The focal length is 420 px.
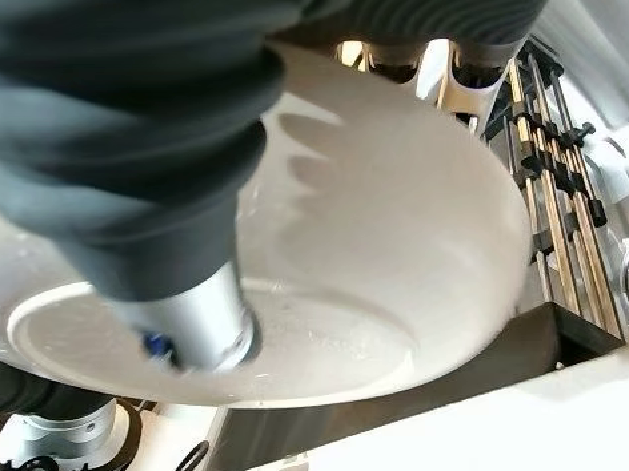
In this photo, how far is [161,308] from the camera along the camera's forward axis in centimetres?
7.5

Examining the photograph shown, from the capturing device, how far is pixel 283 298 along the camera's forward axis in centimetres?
9.9

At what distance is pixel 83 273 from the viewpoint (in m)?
0.068

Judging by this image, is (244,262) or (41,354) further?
(41,354)

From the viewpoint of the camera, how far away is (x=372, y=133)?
0.271 ft

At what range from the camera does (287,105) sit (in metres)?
0.078

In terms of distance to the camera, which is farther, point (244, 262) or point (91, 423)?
point (91, 423)

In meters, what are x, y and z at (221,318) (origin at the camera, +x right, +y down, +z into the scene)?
(-0.019, 0.017, 0.085)

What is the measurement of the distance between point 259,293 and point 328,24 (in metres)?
0.057

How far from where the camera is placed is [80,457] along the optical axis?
34.7 centimetres

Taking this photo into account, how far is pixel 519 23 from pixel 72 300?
120 mm

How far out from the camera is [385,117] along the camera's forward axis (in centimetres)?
8.3

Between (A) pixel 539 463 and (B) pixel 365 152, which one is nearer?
(B) pixel 365 152

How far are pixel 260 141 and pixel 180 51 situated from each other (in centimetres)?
1.9

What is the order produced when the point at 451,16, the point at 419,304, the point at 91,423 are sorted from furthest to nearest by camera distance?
1. the point at 91,423
2. the point at 419,304
3. the point at 451,16

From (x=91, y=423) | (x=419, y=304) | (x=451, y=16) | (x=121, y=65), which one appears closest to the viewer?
(x=121, y=65)

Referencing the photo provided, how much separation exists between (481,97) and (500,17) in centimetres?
4.0

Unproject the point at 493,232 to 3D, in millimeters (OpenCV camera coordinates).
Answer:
(44, -1, 102)

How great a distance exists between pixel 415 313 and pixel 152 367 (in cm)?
10.1

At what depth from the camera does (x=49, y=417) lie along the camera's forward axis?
0.323 meters

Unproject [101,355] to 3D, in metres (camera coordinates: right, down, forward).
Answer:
(-0.072, 0.041, 0.143)

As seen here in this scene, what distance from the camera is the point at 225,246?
0.073m

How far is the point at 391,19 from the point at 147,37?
0.046 metres
